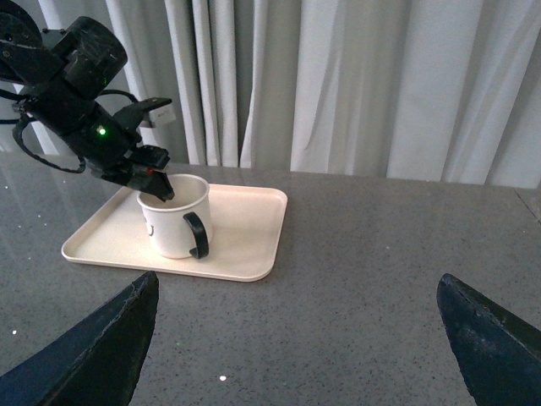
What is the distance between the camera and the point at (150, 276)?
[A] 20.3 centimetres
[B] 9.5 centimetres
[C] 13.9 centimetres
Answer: [B] 9.5 centimetres
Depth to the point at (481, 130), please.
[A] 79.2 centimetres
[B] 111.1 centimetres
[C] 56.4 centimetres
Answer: [C] 56.4 centimetres
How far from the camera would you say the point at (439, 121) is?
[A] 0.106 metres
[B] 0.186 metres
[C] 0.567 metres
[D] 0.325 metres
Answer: [C] 0.567 metres
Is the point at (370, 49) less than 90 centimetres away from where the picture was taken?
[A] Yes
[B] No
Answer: [A] Yes
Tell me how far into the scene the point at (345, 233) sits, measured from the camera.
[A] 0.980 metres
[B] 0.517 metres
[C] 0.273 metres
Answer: [B] 0.517 metres
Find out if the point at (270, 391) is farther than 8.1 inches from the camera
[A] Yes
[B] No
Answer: [A] Yes
